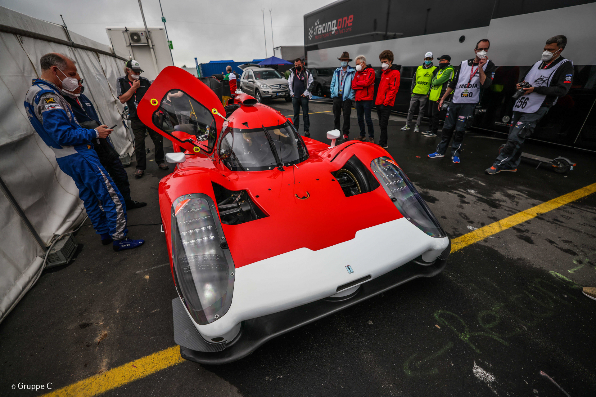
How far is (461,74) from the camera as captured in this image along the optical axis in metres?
4.19

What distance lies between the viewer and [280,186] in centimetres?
221

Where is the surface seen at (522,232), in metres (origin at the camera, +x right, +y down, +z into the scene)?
(2.61, 0.40, 2.78)

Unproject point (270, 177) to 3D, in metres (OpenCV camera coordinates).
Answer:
(-0.27, -0.20, 2.34)

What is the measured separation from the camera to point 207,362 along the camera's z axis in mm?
1356

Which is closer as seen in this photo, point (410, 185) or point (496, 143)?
point (410, 185)

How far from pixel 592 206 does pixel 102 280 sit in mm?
6091

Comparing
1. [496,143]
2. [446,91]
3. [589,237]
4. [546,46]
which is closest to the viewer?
[589,237]

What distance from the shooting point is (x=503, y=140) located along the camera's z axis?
246 inches

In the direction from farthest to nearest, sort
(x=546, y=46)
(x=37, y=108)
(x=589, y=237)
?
1. (x=546, y=46)
2. (x=589, y=237)
3. (x=37, y=108)

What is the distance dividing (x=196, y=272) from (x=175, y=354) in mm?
708

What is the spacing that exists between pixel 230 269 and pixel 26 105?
2.61 metres

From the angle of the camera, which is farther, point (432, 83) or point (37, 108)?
point (432, 83)

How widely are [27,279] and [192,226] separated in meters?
2.09

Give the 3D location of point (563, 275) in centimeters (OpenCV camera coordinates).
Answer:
(242, 71, 218)

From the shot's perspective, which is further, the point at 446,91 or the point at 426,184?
the point at 446,91

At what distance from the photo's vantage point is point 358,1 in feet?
28.6

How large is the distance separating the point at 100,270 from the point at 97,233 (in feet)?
2.33

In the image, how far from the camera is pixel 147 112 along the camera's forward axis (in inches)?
113

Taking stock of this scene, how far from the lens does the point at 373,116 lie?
945cm

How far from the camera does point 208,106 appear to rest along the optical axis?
3135 mm

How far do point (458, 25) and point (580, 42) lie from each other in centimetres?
258

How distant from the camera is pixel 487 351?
1600 millimetres
